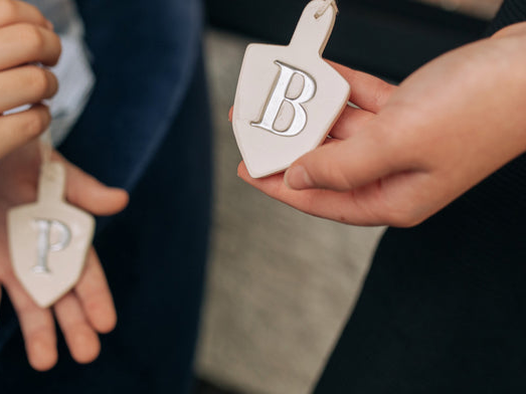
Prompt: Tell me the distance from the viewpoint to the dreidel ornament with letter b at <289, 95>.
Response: It's 45.4 cm away.

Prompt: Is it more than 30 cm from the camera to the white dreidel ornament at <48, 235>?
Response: Yes.

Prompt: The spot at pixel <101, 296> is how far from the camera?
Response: I'd say 59.4 cm.

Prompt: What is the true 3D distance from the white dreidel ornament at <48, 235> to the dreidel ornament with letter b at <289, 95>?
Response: That's roughly 21.7 cm.

